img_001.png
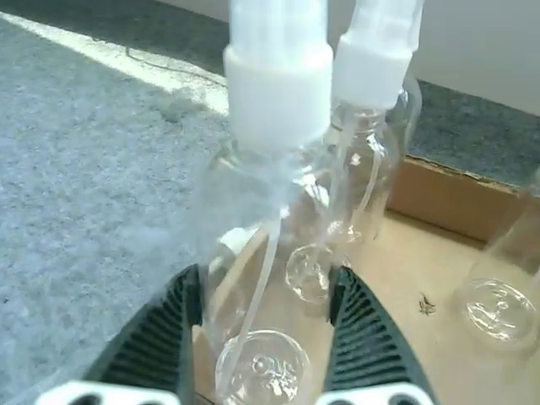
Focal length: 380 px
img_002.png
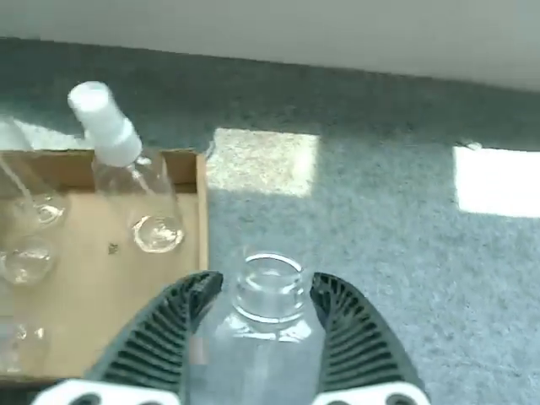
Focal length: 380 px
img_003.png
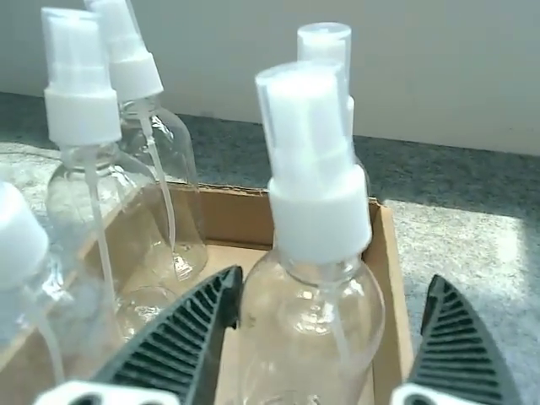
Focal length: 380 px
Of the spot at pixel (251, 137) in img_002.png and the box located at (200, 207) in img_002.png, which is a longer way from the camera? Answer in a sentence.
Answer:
The spot at pixel (251, 137) in img_002.png is deeper.
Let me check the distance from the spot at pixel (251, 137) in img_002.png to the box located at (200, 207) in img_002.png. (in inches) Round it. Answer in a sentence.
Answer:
It comes to 5 inches.
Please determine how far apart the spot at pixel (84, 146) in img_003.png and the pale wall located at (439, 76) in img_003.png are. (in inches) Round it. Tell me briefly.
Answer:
Close to 12 inches.
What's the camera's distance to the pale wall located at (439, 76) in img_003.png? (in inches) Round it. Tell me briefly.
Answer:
About 13 inches from the camera.
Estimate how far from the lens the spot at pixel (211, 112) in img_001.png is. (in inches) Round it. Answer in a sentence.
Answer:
It's about 12 inches away.
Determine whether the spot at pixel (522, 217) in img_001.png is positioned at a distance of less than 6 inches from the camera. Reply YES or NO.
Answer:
NO.
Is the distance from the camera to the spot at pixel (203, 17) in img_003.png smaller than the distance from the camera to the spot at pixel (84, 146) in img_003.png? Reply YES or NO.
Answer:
NO.
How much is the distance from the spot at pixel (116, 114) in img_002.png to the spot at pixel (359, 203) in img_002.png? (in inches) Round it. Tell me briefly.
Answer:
Estimated: 8 inches.
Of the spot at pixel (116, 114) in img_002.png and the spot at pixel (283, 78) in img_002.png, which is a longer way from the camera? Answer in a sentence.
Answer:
The spot at pixel (283, 78) in img_002.png, it's more distant.
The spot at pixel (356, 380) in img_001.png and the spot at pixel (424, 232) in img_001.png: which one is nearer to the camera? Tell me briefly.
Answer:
Closer: the spot at pixel (356, 380) in img_001.png
